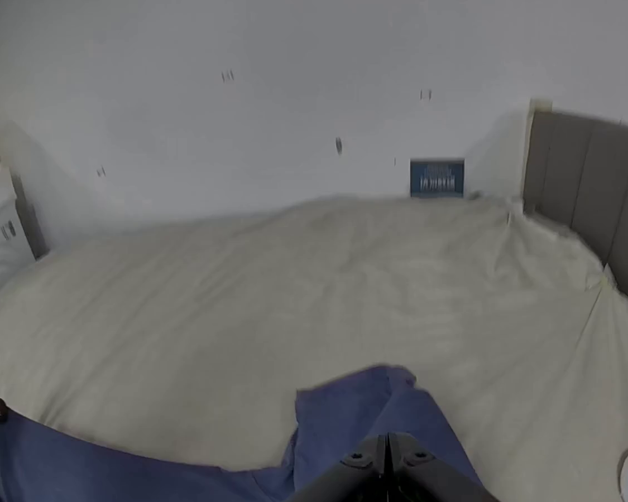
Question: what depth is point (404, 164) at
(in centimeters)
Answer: 96.5 centimeters

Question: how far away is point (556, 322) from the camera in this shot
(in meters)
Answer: 0.342 meters

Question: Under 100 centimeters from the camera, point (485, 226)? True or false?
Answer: True

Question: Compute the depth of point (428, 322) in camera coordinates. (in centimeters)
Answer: 41.3 centimeters

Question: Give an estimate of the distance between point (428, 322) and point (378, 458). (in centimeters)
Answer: 36.6 centimeters

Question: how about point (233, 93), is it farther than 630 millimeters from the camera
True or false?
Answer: True

